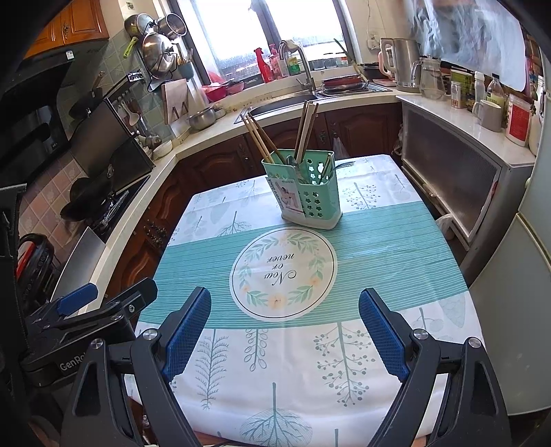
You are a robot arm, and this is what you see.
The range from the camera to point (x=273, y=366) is 21.6 centimetres.
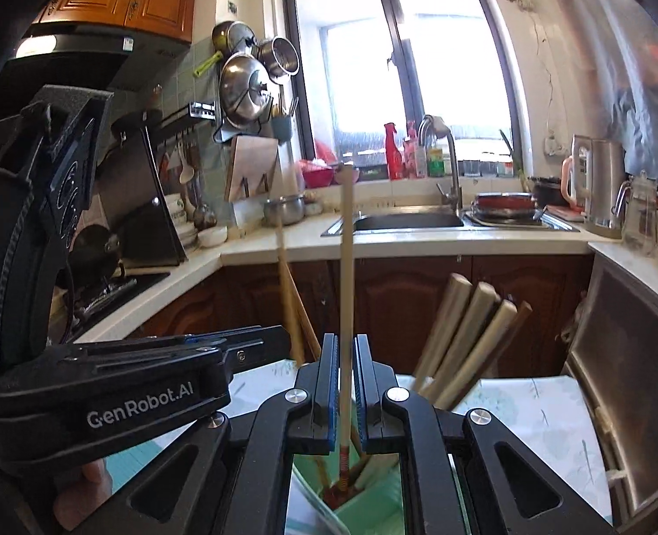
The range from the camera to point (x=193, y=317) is 63.2 centimetres.
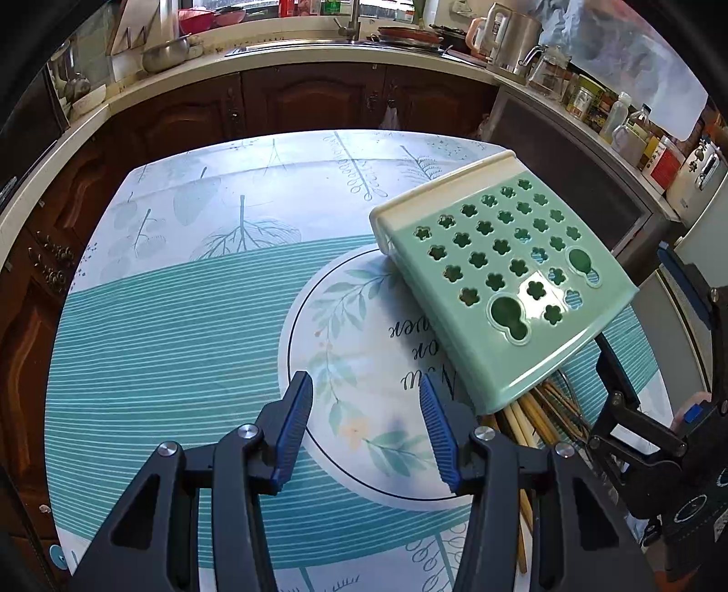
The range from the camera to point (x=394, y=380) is 16.5 centimetres.
